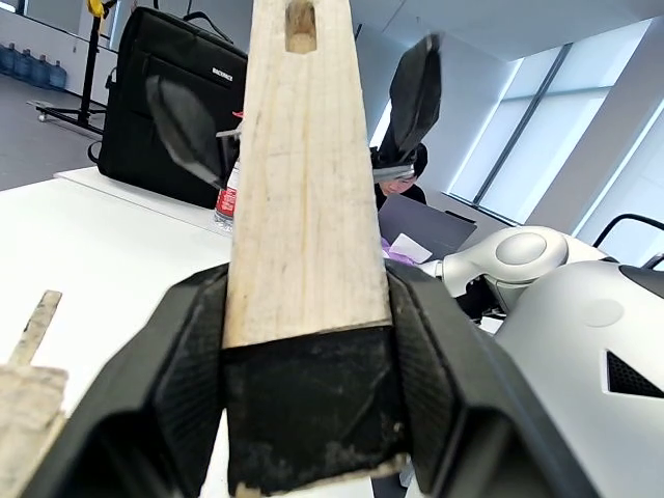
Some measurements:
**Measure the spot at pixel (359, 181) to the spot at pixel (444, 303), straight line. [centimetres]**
4.6 centimetres.

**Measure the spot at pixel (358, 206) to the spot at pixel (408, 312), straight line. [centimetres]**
3.6 centimetres.

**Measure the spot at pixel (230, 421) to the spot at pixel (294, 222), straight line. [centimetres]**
5.1 centimetres.

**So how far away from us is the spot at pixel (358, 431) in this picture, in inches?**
2.7 inches.

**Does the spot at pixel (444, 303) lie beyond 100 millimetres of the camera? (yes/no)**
No.

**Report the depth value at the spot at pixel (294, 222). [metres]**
0.087 metres.

